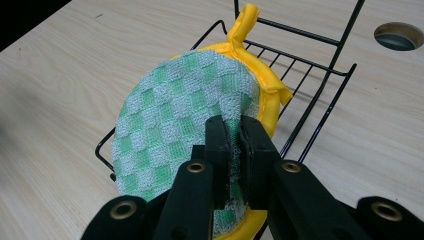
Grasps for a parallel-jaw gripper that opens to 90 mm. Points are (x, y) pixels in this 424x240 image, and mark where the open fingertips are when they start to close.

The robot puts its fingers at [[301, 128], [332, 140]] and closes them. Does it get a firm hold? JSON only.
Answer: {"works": true}

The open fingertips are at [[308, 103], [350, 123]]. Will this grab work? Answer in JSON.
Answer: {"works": true}

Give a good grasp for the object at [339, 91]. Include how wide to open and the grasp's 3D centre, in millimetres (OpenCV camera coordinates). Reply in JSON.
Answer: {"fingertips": [[309, 114], [338, 128]], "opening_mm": 26, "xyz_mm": [98, 2, 190]}

